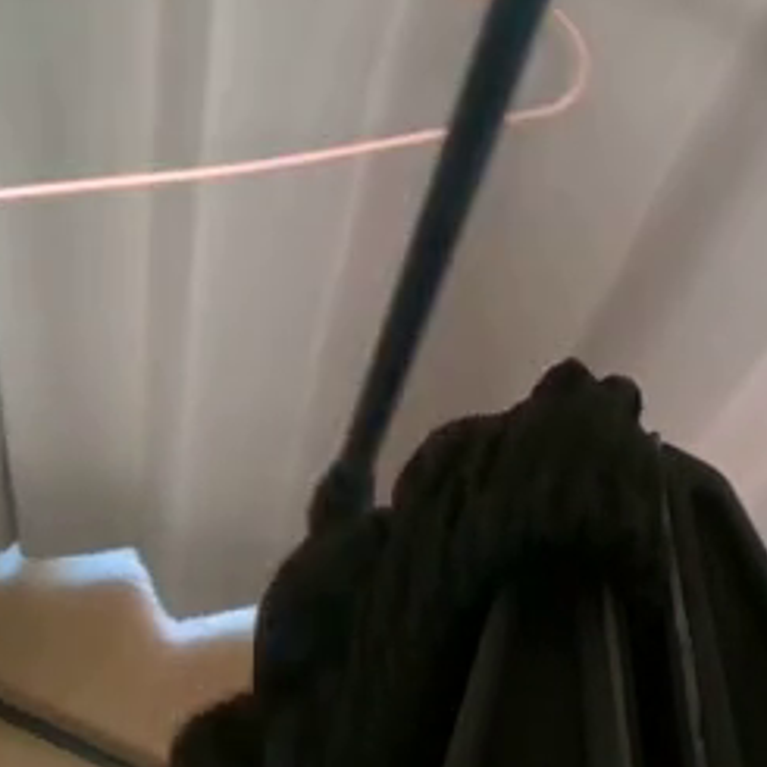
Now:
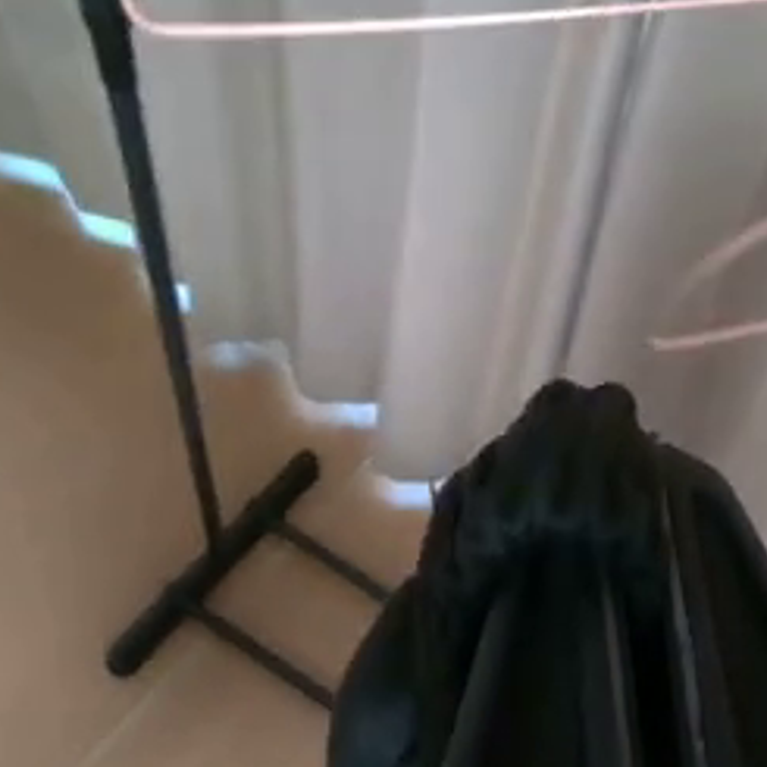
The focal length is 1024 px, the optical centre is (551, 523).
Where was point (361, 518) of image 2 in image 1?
out of view
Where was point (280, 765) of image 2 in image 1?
out of view
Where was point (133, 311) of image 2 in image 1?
out of view
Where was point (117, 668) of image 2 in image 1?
out of view
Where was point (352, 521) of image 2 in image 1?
out of view
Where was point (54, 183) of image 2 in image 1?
out of view
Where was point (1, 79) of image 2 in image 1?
out of view
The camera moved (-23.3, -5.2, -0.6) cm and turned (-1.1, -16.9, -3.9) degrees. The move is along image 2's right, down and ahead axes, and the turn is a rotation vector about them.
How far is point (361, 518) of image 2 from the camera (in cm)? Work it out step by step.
Match in image 1: out of view, so can't triangulate
Depth by eye ≈ 147.2 cm
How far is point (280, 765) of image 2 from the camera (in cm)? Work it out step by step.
Match in image 1: out of view, so can't triangulate
Depth by eye ≈ 126.7 cm
